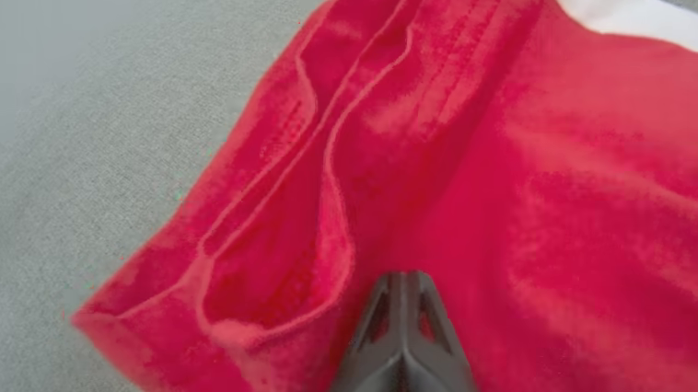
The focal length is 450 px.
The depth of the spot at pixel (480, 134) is 4.7 inches.
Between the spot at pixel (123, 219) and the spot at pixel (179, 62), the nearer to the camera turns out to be the spot at pixel (123, 219).
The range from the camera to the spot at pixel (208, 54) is 12.1 inches.
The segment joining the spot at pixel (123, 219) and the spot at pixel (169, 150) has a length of 1.7 inches.
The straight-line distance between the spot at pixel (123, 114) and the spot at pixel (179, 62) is 1.9 inches.
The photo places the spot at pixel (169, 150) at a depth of 10.0 inches.
